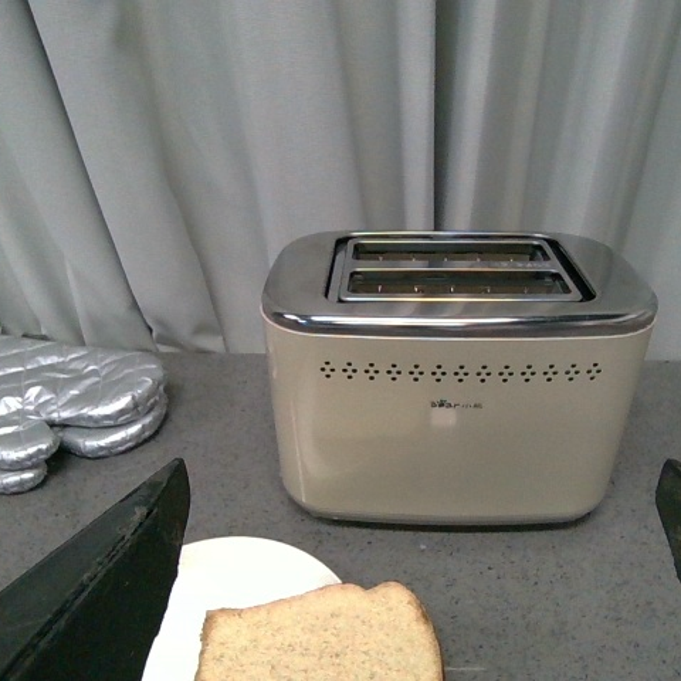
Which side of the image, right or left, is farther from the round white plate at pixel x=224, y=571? right
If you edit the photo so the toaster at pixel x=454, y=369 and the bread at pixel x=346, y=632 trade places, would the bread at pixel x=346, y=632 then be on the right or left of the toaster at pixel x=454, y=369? right
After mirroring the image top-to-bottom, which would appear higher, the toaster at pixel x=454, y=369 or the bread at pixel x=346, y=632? the bread
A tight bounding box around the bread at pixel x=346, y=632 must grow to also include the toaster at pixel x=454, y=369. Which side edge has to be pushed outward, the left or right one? right
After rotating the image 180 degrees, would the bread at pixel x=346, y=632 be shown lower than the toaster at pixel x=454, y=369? no
